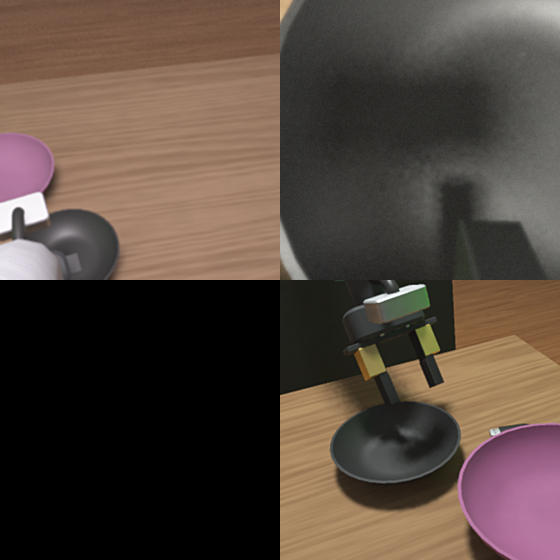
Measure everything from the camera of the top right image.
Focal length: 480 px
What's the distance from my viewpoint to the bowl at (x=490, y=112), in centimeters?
Close to 15.5 cm.
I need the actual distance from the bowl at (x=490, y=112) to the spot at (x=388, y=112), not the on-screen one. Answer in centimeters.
Best guess: 3.2 cm.
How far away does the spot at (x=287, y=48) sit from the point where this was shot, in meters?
That's 0.128 m.
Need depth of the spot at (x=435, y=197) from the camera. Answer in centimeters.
Approximately 14.9 cm.
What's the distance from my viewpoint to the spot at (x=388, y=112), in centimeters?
Depth: 15.3 cm.
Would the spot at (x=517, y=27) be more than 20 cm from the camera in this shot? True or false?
false
